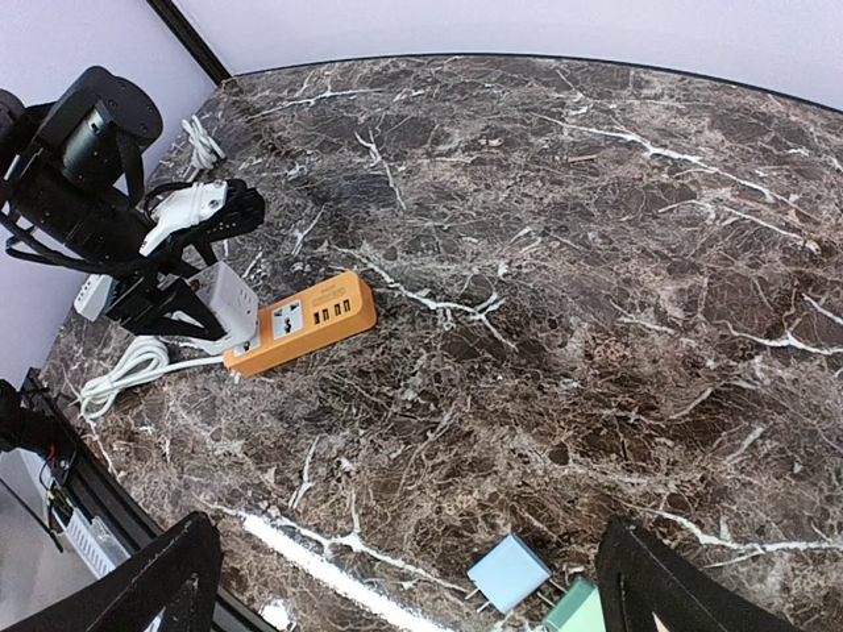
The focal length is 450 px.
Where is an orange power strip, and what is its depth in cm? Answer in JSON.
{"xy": [332, 310], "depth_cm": 40.3}
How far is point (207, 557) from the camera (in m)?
0.087
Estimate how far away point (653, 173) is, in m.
0.383
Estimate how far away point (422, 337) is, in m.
0.396
